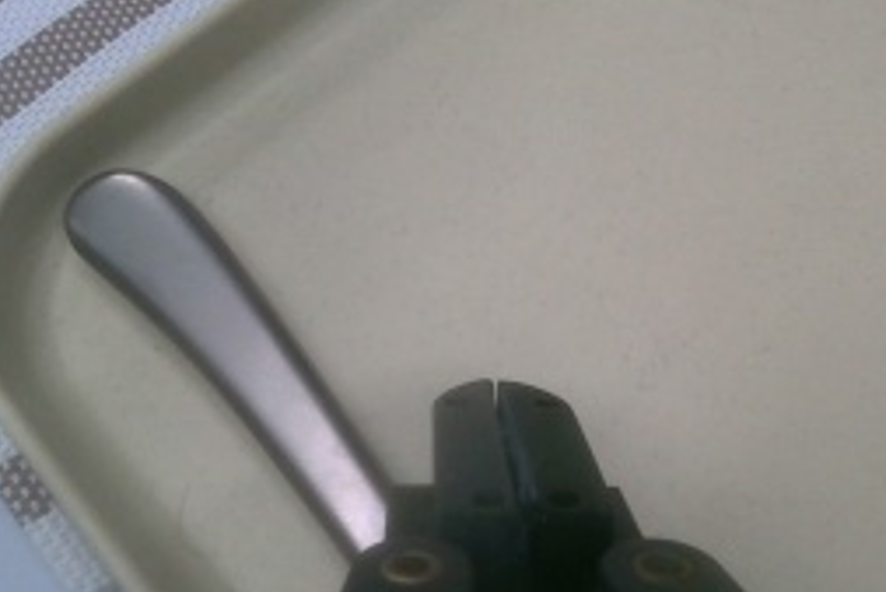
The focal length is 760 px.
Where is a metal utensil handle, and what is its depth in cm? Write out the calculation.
Location: (145, 236)
Edges: (211, 379), (279, 319)
Size in pixels = sqrt((279 - 211)^2 + (379 - 319)^2) = 91 px
Physical size: about 1.4 cm
Distance = focal length * physical size / size in pixels = 760 * 1.4 / 91 = 11.7 cm
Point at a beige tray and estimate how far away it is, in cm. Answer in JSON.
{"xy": [747, 208], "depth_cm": 12.3}
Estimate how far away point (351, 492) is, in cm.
10.9
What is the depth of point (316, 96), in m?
0.130
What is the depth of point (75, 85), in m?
0.138
